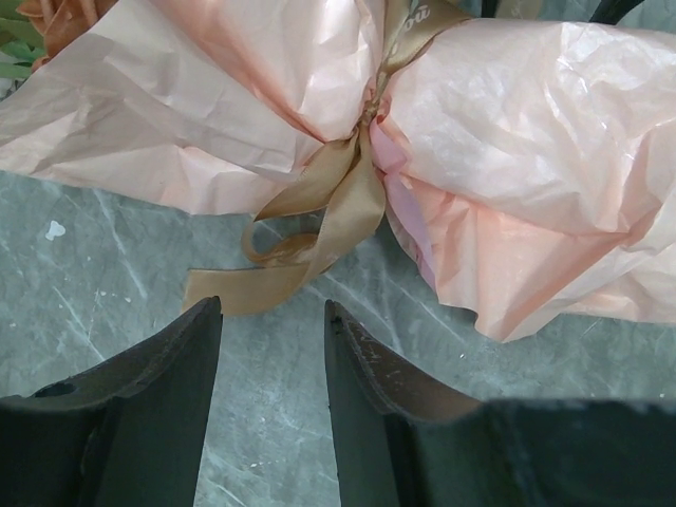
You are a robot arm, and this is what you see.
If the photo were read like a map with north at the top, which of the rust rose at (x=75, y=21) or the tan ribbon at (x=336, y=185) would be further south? the tan ribbon
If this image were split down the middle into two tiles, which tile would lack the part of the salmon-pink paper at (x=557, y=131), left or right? left
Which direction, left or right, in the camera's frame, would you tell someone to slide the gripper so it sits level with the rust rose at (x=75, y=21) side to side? left
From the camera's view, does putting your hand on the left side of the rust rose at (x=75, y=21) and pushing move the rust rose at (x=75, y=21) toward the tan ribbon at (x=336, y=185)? yes
